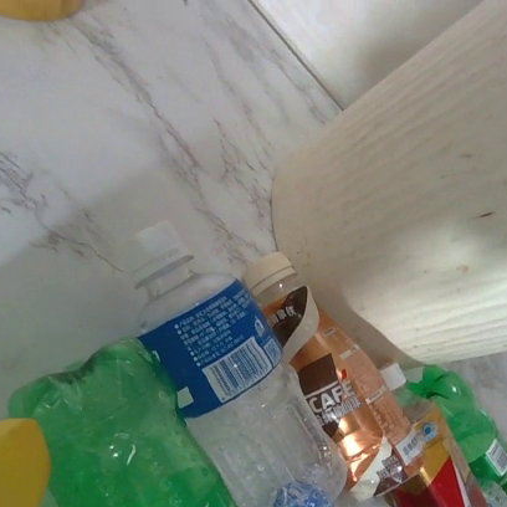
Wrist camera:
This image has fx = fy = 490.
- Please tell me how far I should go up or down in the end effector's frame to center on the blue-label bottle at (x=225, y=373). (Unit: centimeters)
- 6.5 cm down
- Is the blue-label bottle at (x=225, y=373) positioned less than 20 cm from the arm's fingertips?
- yes
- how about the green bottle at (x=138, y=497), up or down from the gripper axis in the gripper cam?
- down
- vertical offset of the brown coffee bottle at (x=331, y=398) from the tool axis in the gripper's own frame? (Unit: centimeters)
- 12.6 cm down
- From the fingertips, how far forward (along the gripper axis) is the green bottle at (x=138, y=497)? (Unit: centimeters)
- ~4.5 cm
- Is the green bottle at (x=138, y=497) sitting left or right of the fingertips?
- left
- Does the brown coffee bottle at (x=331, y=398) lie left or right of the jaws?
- right
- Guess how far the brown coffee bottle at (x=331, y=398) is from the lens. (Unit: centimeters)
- ~29.4 cm
